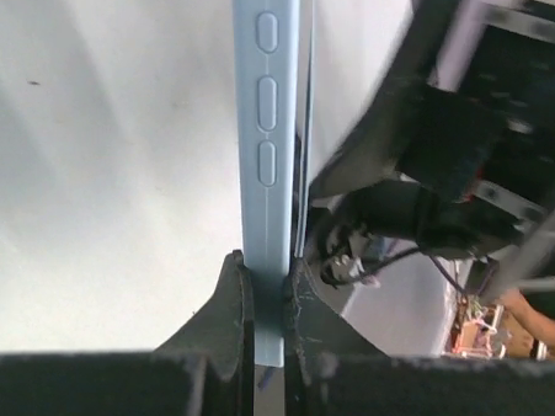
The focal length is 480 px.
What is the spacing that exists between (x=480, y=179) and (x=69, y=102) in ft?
0.683

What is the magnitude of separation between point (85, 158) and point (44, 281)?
0.062 m

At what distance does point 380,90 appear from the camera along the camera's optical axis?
0.225 metres

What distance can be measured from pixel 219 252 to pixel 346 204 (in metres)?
0.182

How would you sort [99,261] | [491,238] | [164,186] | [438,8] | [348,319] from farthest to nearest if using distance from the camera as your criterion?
[348,319]
[491,238]
[164,186]
[99,261]
[438,8]

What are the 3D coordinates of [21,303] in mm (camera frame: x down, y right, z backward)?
(43, -116, -215)

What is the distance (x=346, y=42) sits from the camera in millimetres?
461

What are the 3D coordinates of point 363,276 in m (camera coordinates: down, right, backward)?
(0.075, 0.094, -0.527)

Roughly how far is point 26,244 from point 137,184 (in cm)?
6.8

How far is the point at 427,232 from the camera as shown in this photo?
0.458 meters

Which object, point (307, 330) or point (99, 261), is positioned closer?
point (307, 330)

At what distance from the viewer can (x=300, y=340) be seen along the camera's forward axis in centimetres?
8.3

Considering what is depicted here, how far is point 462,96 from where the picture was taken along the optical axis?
24.3 cm

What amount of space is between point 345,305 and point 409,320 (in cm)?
26.0

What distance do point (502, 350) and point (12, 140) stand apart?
4.257 m

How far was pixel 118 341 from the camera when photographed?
0.265 m

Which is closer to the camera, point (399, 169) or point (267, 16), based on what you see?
point (267, 16)

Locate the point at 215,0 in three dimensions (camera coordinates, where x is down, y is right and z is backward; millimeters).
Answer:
(-130, -39, -301)

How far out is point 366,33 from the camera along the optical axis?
0.495 meters

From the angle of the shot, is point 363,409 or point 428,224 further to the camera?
point 428,224

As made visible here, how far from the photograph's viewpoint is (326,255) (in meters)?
0.451

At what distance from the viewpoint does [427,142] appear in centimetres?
25.6

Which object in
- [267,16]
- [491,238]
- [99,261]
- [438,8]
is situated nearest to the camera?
[267,16]
